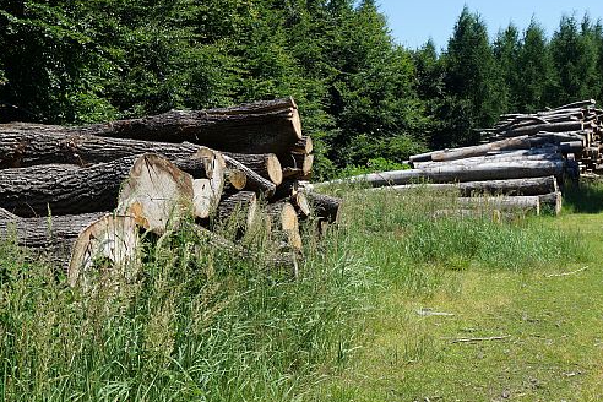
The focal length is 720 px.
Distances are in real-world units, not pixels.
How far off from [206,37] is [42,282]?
59.7 ft

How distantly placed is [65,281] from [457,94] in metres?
33.9

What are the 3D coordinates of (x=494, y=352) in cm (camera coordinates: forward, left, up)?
(599, -162, -127)

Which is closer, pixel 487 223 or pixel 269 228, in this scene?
pixel 269 228

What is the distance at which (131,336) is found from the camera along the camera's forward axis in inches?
164

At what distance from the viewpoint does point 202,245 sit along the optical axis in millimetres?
5434

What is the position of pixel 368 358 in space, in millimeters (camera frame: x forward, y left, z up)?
(5750, -536, -1264)

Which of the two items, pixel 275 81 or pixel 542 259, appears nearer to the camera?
pixel 542 259

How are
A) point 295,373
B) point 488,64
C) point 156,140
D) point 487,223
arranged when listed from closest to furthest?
point 295,373 → point 156,140 → point 487,223 → point 488,64

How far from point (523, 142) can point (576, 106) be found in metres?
6.18

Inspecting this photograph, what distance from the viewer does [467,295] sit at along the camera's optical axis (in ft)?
25.8

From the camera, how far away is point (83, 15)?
14180mm

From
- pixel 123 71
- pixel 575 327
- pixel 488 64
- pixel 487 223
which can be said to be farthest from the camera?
pixel 488 64

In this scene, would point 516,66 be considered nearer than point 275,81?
No

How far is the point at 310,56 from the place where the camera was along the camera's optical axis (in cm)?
2751

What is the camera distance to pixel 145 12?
698 inches

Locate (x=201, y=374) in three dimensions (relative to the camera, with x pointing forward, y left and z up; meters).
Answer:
(4.33, 0.60, -1.04)

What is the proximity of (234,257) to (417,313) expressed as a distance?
2401 millimetres

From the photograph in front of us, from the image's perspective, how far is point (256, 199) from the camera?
745cm

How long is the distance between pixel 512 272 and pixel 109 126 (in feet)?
17.5

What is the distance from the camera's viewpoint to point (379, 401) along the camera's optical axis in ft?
16.3

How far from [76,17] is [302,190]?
7674 millimetres

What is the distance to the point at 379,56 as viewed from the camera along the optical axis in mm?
30652
